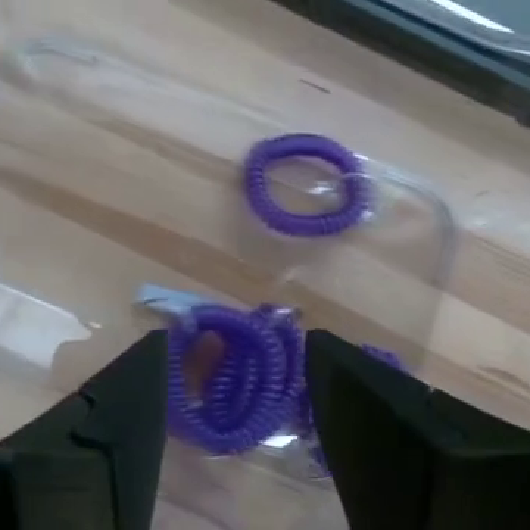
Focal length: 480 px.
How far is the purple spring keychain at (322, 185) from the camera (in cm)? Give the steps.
Physical size ≈ 6.0 cm
Edges: (245, 185), (370, 185)
Size in pixels = 370 - 245 = 125 px
Depth = focal length * physical size / size in pixels = 480 * 6.0 / 125 = 23.0 cm
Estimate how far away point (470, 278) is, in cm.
22.4
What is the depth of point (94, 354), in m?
0.208
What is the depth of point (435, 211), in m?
0.228
